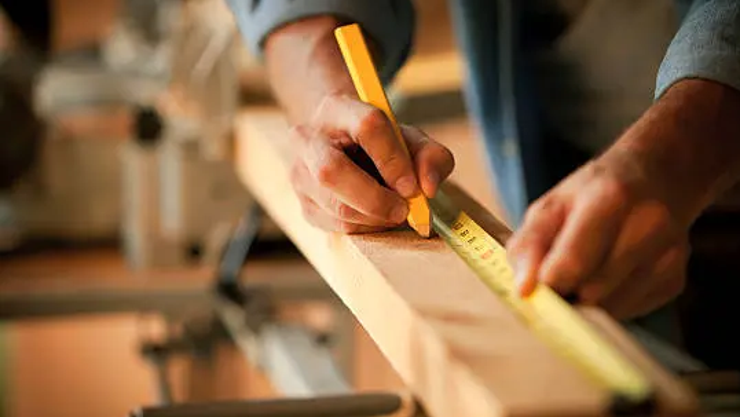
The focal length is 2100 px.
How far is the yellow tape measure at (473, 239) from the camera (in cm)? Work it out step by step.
Endpoints: (335, 37), (642, 413)
Actual span ≈ 22.6 cm
Apparent span = √((642 − 335)² + (413 − 37)²) = 485 px
Depth = focal length × actual span / apparent span = 2100 × 22.6 / 485 = 97.9 cm
